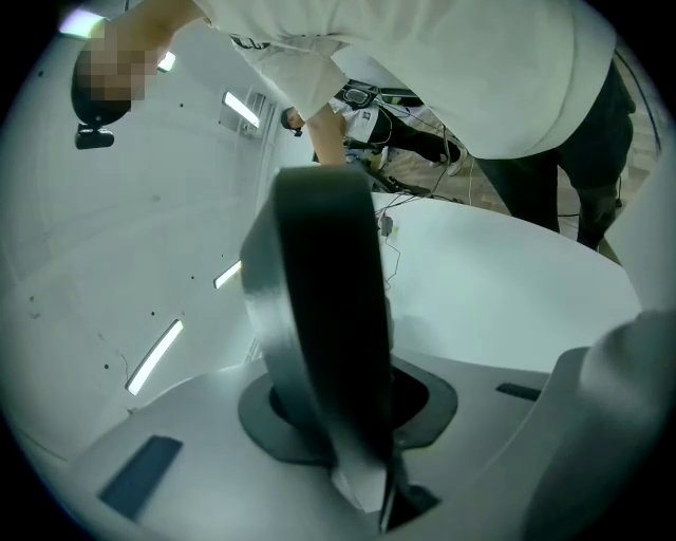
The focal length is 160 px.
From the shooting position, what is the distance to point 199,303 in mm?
2967

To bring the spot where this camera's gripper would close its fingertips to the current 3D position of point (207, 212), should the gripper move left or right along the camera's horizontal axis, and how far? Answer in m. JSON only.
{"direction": "left", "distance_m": 2.963}

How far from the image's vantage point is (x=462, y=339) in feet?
0.988

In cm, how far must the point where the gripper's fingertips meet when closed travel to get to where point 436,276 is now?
44.4

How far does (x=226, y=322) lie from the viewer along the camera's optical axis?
3769 mm

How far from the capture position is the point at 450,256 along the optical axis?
40.3 centimetres

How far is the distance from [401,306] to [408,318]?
0.069 m

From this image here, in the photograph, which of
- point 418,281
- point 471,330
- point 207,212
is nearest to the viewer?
point 471,330

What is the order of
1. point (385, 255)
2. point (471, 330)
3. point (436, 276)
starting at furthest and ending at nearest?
1. point (385, 255)
2. point (436, 276)
3. point (471, 330)

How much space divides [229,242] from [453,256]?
4.910 metres

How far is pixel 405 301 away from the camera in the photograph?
59.4 cm

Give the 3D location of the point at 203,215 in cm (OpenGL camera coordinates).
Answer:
(-297.8, 114.6, -273.3)

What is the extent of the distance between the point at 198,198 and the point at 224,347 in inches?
133.88

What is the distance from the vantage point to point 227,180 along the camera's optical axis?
3.106 m

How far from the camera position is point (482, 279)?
0.941 ft

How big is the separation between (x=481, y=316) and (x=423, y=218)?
429 mm

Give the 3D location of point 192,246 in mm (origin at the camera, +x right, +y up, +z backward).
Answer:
(-3119, 446, -2637)

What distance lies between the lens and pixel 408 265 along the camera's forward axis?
62.5 centimetres

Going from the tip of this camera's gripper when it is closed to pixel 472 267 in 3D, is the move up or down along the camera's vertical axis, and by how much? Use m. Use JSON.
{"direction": "up", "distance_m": 0.053}

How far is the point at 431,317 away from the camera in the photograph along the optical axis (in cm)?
42.9

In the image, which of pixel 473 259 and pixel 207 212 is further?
pixel 207 212

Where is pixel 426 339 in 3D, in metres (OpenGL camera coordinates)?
(0.257, -0.217, -0.424)

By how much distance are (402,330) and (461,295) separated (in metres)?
0.282

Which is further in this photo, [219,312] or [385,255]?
[219,312]

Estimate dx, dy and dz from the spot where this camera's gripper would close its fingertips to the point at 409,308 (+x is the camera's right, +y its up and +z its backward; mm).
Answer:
(245, -95, -444)

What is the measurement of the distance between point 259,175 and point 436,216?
17.161 feet

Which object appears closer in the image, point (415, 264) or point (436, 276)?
point (436, 276)
